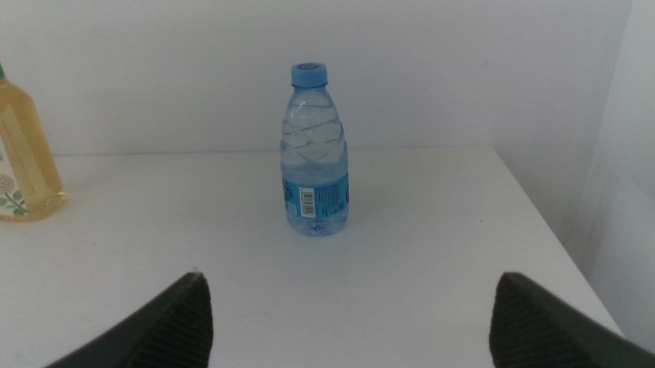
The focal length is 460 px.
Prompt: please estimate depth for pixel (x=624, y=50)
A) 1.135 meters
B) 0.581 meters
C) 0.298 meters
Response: B

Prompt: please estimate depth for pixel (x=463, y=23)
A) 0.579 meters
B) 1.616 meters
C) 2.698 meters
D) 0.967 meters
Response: A

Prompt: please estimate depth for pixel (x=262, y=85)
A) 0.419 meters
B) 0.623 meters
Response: B

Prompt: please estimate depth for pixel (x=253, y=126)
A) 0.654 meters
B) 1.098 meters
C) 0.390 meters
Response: A

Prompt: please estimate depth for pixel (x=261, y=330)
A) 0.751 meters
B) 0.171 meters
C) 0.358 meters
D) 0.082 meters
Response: C

